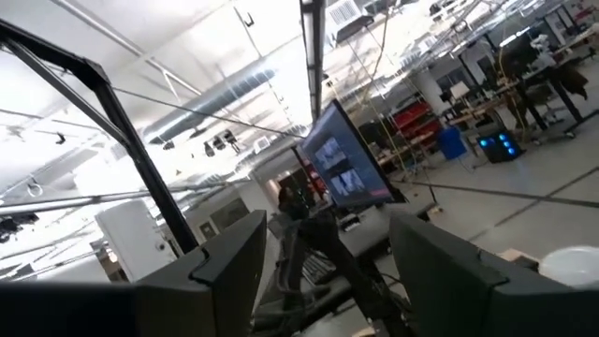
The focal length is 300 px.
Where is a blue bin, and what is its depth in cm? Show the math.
Location: (452, 146)
Edges: (445, 128), (456, 157)
Size in pixels = sqrt((456 - 445)^2 + (157 - 128)^2) = 31 px
True size ≈ 53.0 cm
Distance from the camera = focal length * true size / size in pixels = 300 * 53.0 / 31 = 512.9 cm
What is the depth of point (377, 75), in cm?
510.1
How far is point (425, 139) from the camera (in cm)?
508.3
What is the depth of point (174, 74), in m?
3.414
